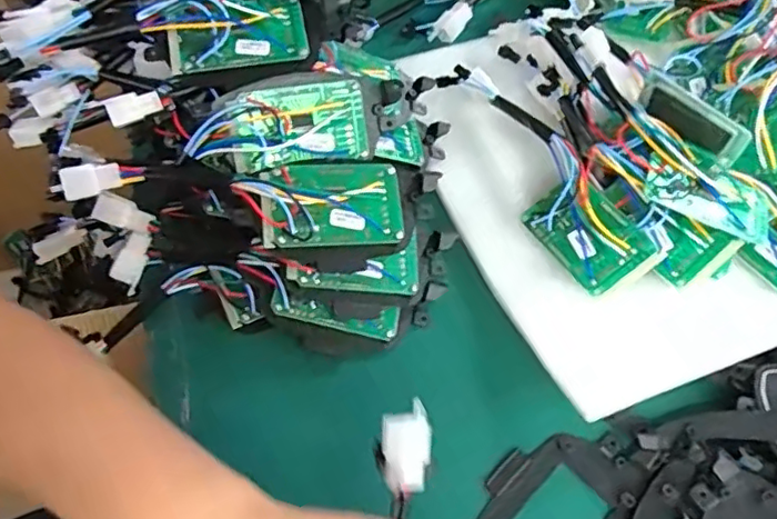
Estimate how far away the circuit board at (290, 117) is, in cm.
38.9
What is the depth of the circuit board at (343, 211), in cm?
37.9
